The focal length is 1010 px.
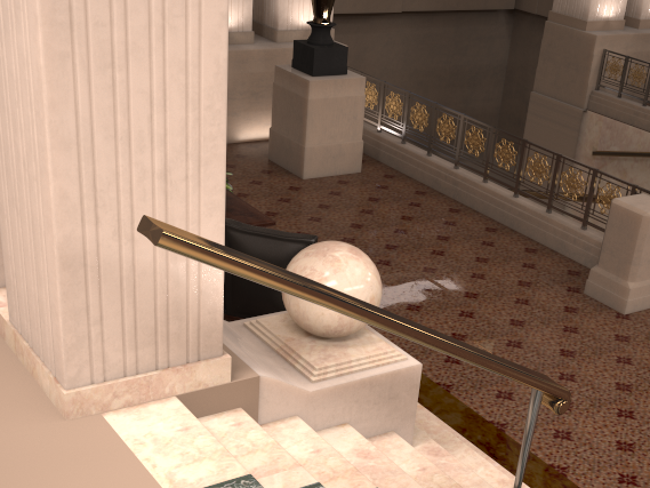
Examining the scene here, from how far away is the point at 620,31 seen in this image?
1419cm

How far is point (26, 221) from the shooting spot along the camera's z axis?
403 cm

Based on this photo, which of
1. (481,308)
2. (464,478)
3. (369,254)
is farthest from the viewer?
(369,254)

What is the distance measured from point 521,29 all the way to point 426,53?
2.36m

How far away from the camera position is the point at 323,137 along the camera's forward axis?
1027 cm

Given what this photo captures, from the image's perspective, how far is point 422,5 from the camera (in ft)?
67.1

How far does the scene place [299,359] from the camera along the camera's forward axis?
16.1 ft

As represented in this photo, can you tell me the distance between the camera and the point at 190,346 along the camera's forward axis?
168 inches

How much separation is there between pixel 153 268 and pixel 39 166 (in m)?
0.57

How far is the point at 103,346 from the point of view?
4.04 meters

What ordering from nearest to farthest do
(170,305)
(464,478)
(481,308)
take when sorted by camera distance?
1. (170,305)
2. (464,478)
3. (481,308)

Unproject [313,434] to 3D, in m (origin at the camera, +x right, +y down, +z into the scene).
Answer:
(-0.05, 0.87, 4.54)

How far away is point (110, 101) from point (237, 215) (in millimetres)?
4198

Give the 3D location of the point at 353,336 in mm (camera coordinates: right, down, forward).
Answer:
(146, 472, 5156)

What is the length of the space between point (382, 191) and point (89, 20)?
6677mm

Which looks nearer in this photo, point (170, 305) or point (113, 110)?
point (113, 110)

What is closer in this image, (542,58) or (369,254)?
(369,254)

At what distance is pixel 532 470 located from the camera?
563 cm

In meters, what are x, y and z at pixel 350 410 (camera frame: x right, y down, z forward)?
(0.12, 0.81, 4.87)

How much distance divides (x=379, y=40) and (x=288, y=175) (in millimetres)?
11112

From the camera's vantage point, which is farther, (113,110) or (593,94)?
(593,94)

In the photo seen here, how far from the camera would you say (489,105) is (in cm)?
2307

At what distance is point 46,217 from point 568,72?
11.5 m
